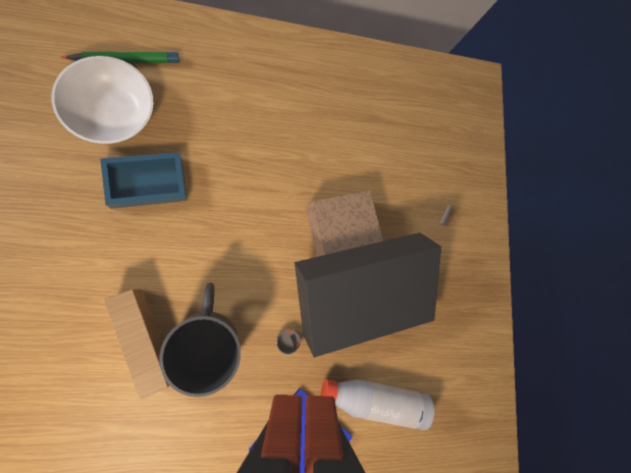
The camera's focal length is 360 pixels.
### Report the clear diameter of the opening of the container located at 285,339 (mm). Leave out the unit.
30

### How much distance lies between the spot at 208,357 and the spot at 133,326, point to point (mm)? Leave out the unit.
103

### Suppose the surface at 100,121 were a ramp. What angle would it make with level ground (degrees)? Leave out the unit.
0

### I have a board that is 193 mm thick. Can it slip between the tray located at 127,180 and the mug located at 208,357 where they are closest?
No.

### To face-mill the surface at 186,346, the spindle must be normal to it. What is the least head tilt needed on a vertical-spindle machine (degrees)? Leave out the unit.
0

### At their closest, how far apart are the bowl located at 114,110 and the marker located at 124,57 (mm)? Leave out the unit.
17

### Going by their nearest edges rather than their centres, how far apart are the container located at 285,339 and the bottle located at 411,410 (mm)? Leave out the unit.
53

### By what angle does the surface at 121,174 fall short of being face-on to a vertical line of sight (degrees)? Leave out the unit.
0

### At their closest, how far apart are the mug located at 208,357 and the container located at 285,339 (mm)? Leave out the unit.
48

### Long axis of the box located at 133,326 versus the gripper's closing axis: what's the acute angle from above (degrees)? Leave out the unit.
67

